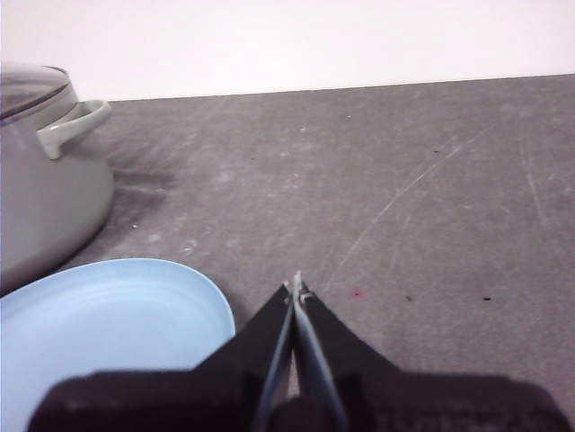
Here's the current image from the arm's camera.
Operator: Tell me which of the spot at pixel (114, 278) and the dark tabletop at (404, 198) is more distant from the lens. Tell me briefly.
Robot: It would be the dark tabletop at (404, 198).
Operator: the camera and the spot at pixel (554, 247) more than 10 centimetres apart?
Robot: yes
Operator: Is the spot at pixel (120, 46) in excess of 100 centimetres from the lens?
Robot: no
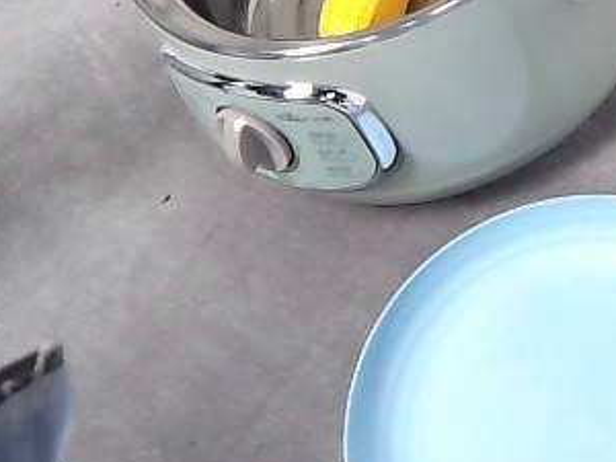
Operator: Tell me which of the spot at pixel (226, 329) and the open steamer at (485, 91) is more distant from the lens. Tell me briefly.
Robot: It would be the spot at pixel (226, 329).
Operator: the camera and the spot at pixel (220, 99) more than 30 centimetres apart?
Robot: yes
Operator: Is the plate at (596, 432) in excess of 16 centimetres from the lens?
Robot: yes
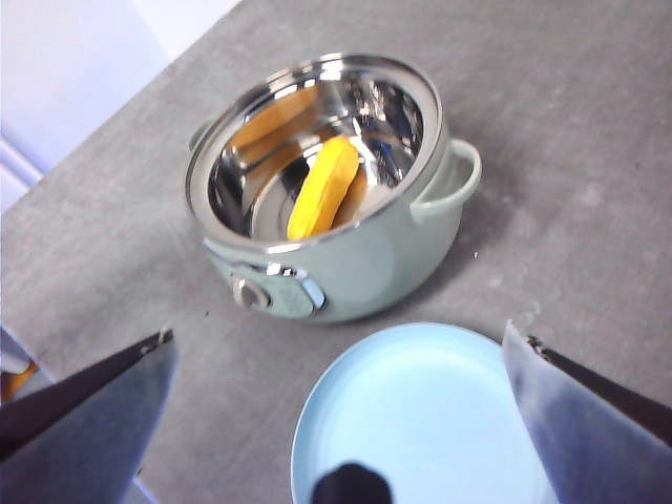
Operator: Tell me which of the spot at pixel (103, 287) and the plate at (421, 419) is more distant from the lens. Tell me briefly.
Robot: It would be the spot at pixel (103, 287).
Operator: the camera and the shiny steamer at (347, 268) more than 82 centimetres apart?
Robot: no
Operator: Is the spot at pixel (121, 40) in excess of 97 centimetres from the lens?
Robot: yes
